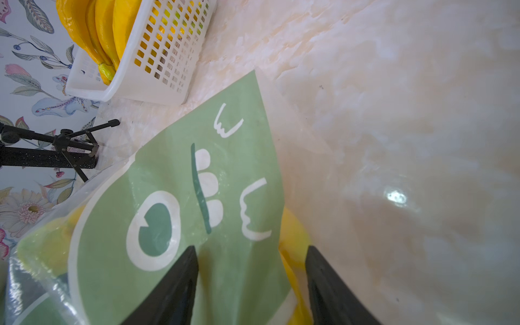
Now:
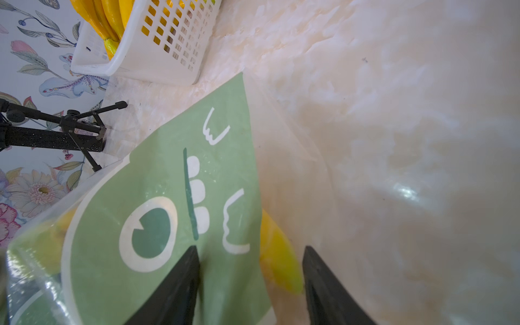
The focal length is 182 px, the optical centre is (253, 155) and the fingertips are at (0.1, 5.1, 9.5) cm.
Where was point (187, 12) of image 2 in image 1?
[177, 36]
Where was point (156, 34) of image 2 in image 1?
[150, 56]
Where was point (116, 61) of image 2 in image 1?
[114, 85]
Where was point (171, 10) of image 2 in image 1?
[163, 35]
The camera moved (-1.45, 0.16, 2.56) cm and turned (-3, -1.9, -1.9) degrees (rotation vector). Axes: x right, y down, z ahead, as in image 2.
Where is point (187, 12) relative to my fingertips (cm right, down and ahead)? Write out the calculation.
In image 1: (177, 36)
Lens distortion: small
Corrected for the turn = (177, 36) rotated by (3, 1.9, 1.9) degrees = (186, 21)
Parallax in y = 21 − 12 = 9 px, too small to triangulate
Estimated depth ≈ 22.6 cm
Right of the camera ≈ -8.2 cm
Down from the camera ≈ -16.6 cm
Offset = (right, down, depth) − fingertips = (-8.2, -16.6, 22.6) − (0.1, 5.1, 9.5) = (-8.3, -21.7, 13.1) cm
Between the fingers? no
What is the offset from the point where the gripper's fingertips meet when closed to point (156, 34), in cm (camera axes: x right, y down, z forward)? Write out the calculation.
In image 1: (150, 56)
Lens distortion: small
Corrected for the turn = (150, 56) rotated by (3, 1.9, 1.9) degrees = (158, 42)
Parallax in y = 42 − 34 = 8 px, too small to triangulate
Estimated depth ≈ 19.8 cm
Right of the camera ≈ -10.6 cm
Down from the camera ≈ -12.3 cm
Offset = (right, down, depth) − fingertips = (-10.6, -12.3, 19.8) − (0.1, 5.1, 9.5) = (-10.7, -17.4, 10.3) cm
Between the fingers? no
